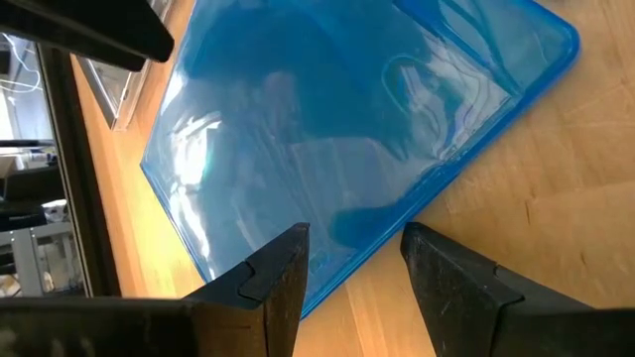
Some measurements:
Is pixel x=180, y=98 nearer to the camera than pixel x=520, y=178, or the other way round? Reply in plain English.

That's pixel x=520, y=178.

Is the camera more than 30 cm away from pixel x=369, y=266? Yes or no?

no

Find the distance between pixel x=520, y=178 and pixel x=195, y=176. Reply in plain English.

~15.6 cm

Find the distance between pixel x=520, y=80 and pixel x=316, y=104. Reply in plain English.

Close to 6.9 cm.

Measure pixel x=369, y=266 to pixel x=325, y=277, straight line. Reply in plain English.

Around 2.1 cm.

